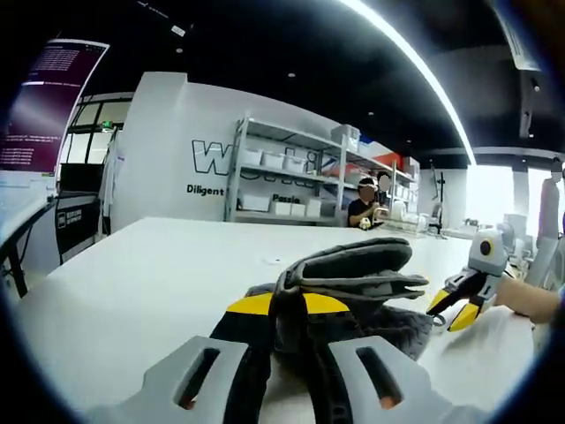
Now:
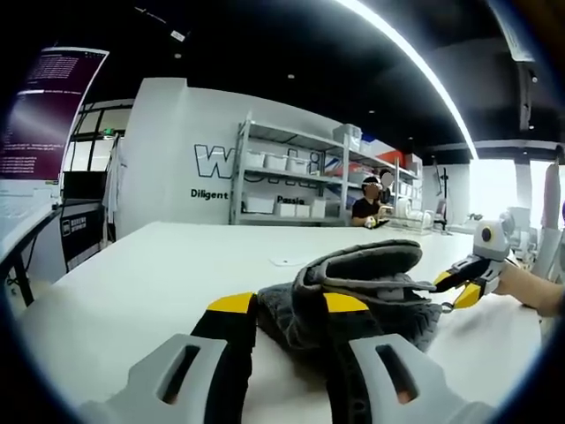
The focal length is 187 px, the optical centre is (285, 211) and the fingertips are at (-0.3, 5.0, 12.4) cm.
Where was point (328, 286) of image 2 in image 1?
[306, 287]
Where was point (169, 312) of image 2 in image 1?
[168, 308]
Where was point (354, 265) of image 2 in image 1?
[335, 265]
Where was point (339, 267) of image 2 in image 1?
[318, 267]
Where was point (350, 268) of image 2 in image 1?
[330, 268]
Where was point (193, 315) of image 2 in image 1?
[194, 313]
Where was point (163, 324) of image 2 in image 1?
[163, 322]
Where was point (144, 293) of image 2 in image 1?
[137, 287]
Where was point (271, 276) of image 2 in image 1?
[263, 275]
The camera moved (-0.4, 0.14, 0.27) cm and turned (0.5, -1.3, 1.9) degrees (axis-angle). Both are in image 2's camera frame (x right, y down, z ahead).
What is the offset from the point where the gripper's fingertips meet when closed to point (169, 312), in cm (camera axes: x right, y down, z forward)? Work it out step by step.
In image 1: (168, 308)
Lens distortion: too large to triangulate
Depth by eye: about 18.4 cm
Right of the camera: about -15.1 cm
Down from the camera: about 13.2 cm
Offset = (right, down, depth) - fingertips = (-15.1, 13.2, 18.4) - (-0.3, 5.0, 12.4) = (-14.8, 8.2, 6.0) cm
If I closed now, would that point be between the fingertips? no
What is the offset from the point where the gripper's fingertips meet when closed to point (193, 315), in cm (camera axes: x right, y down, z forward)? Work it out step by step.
In image 1: (194, 313)
Lens distortion: too large to triangulate
Depth by eye: about 19.1 cm
Right of the camera: about -11.7 cm
Down from the camera: about 13.3 cm
Offset = (right, down, depth) - fingertips = (-11.7, 13.3, 19.1) - (-0.3, 5.0, 12.4) = (-11.4, 8.3, 6.7) cm
If I closed now, would that point be between the fingertips? no
